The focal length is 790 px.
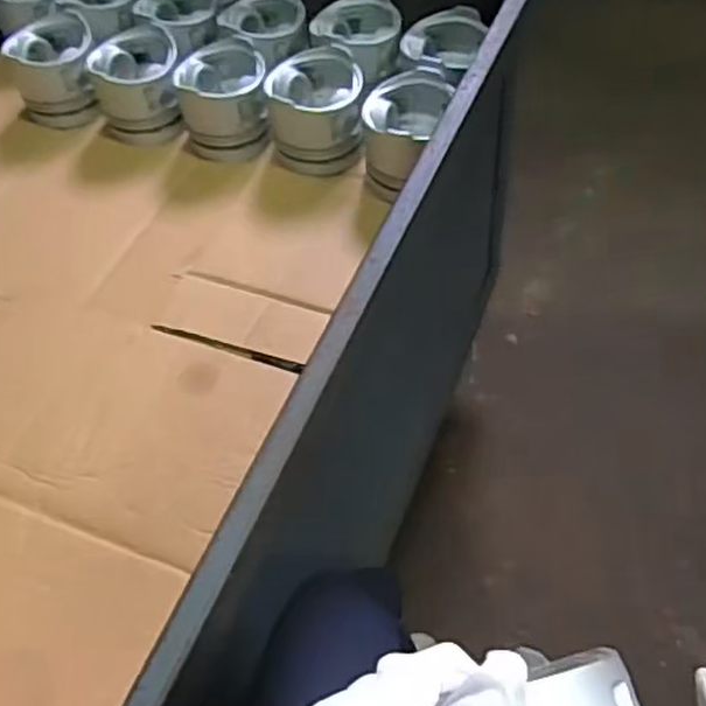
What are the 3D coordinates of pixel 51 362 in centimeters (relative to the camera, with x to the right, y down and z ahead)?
(-28.1, 0.9, 73.9)

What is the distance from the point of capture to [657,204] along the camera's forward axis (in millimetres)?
1620

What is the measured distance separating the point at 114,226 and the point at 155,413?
26.9 centimetres

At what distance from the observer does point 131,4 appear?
984mm

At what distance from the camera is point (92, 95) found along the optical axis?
93.6 centimetres

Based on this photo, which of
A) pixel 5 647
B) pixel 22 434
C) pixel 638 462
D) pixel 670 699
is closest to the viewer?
pixel 5 647

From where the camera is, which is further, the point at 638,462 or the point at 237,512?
the point at 638,462

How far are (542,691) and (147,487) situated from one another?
431mm

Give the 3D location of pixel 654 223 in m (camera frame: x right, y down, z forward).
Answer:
(0.618, -0.266, 1.610)

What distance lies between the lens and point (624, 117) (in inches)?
66.48

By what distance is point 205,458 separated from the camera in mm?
661

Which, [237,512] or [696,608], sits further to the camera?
[696,608]

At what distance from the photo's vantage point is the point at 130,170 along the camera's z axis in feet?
3.022

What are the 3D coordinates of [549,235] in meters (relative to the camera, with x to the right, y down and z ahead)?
(0.384, -0.231, 1.539)

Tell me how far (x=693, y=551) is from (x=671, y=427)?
252mm

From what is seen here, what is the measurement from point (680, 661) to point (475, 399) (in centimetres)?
49.7

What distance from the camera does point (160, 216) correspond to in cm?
86.7

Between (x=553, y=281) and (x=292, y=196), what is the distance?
81.6 cm

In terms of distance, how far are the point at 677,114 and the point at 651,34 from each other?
0.788ft

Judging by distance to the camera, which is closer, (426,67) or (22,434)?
(22,434)

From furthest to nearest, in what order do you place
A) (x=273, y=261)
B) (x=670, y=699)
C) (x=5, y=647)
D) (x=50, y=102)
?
1. (x=670, y=699)
2. (x=50, y=102)
3. (x=273, y=261)
4. (x=5, y=647)

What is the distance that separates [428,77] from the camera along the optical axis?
32.75 inches

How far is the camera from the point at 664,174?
162.7 centimetres
